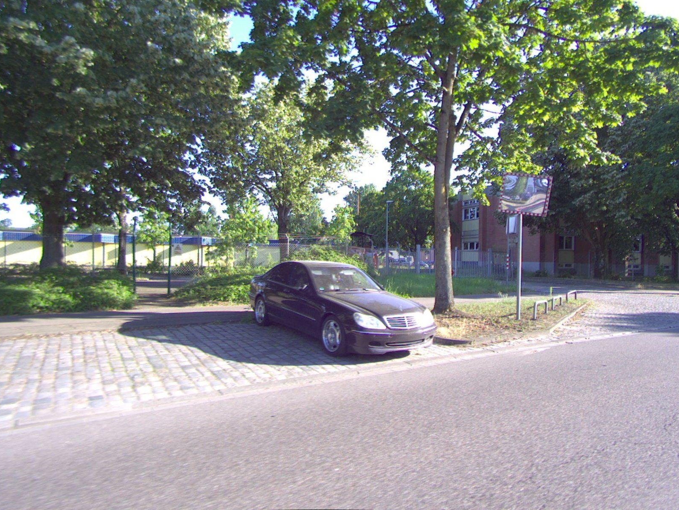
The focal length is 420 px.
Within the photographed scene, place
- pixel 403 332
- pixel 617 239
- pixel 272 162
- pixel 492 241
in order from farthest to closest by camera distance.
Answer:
1. pixel 492 241
2. pixel 617 239
3. pixel 272 162
4. pixel 403 332

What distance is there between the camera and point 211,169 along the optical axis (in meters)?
16.4

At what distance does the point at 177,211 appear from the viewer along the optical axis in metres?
16.8

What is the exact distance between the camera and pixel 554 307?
481 inches

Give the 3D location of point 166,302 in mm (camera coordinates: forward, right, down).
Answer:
(11290, -4752, 1261)

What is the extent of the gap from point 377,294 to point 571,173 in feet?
95.7

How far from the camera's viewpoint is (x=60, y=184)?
11.8 m

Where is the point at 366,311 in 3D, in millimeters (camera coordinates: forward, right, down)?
(6624, 415, 862)

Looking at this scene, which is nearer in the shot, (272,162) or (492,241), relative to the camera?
(272,162)

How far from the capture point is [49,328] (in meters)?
7.64

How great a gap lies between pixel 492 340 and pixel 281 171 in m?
11.0

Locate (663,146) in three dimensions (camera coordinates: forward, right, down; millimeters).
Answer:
(22558, 16932, -5453)

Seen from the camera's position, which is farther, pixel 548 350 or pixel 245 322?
pixel 245 322

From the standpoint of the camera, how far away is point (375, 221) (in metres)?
52.1

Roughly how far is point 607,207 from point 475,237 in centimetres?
2229

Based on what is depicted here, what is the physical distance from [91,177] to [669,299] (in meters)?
21.9

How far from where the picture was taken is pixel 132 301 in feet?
36.7

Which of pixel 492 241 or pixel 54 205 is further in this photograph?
pixel 492 241

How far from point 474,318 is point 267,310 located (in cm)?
476

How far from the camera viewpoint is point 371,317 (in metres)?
6.65

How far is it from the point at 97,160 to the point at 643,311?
52.5 feet

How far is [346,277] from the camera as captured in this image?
8051 mm

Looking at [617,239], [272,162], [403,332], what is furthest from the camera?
[617,239]
